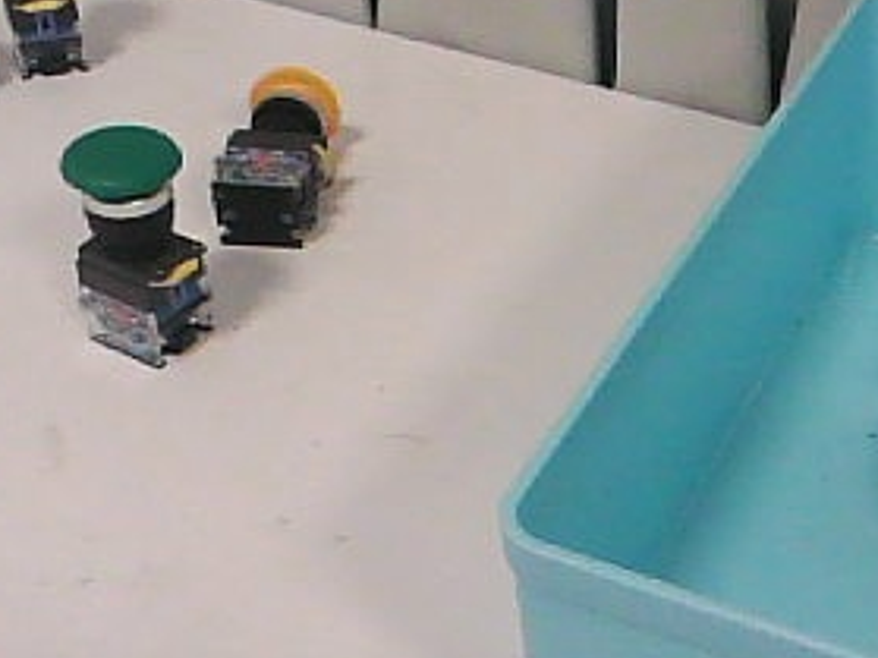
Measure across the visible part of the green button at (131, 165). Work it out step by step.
Real size ≈ 3.8 cm
Endpoints: (61, 165), (180, 165)
Apparent size = 180 − 61 = 119 px
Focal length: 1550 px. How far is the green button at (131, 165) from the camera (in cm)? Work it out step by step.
Distance from the camera = focal length × real size ÷ apparent size = 1550 × 3.8 ÷ 119 = 49.5 cm
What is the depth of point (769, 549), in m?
0.486
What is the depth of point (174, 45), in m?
0.722
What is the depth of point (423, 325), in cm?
57.5
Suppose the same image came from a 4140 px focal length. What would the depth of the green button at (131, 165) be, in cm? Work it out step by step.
Distance from the camera = focal length × real size ÷ apparent size = 4140 × 3.8 ÷ 119 = 132.2 cm
